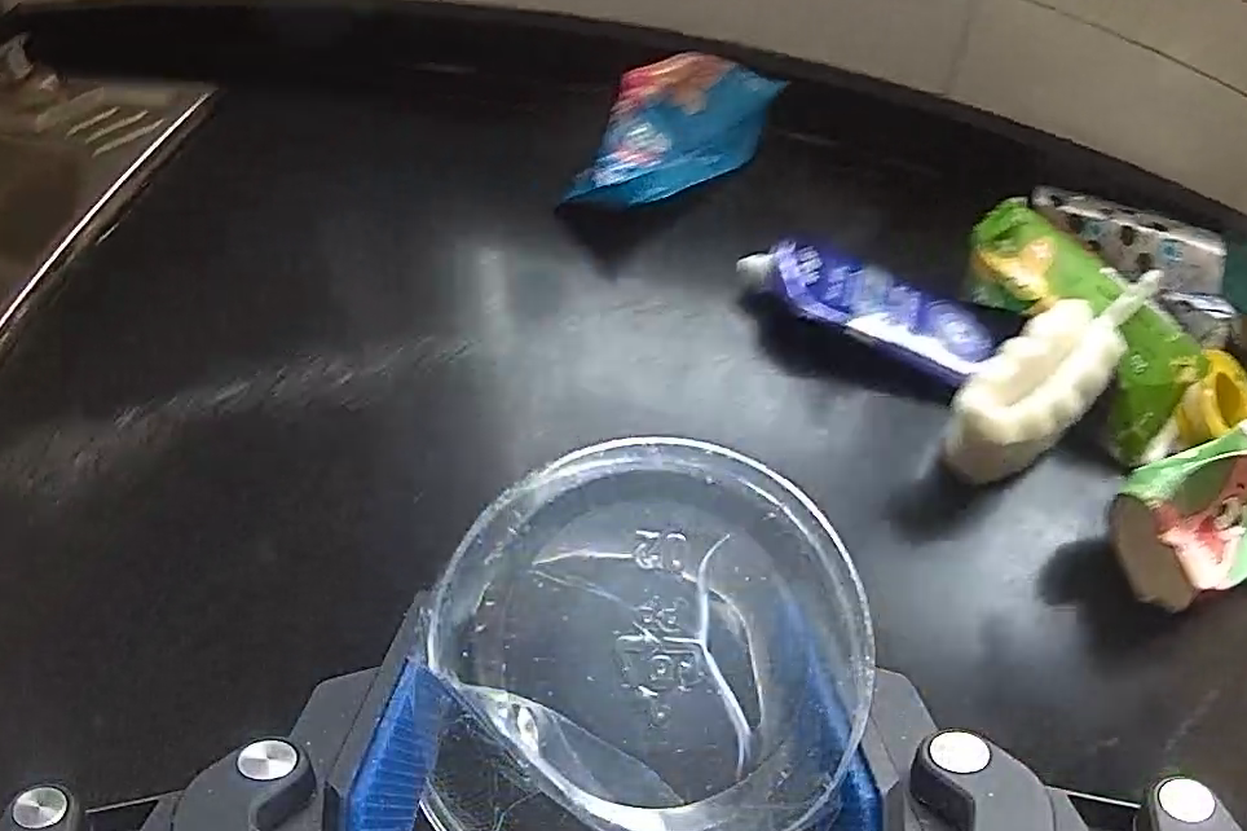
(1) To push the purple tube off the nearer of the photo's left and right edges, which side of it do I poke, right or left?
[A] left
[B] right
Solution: [A] left
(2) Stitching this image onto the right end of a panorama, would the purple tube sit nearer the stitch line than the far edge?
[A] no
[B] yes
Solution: [A] no
